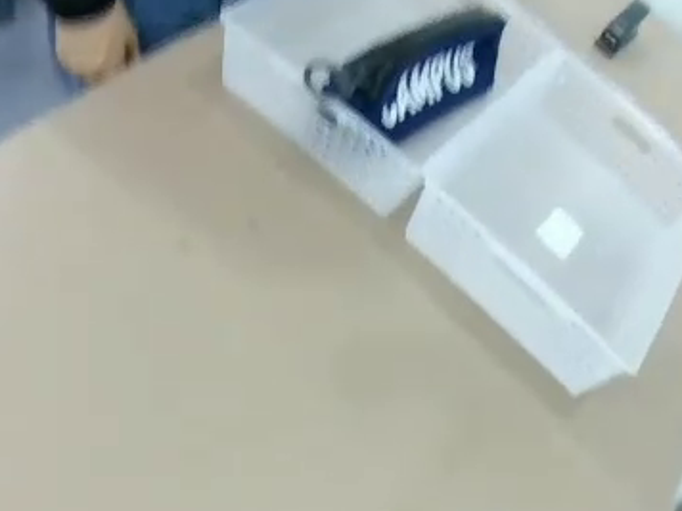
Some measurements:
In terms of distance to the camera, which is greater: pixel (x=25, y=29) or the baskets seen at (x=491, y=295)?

pixel (x=25, y=29)

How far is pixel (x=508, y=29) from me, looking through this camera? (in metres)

0.69 metres

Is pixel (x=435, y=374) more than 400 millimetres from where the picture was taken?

yes

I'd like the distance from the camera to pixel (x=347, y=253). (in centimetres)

54 centimetres

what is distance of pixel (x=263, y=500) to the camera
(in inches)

17 inches

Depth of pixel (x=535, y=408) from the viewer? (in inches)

21 inches

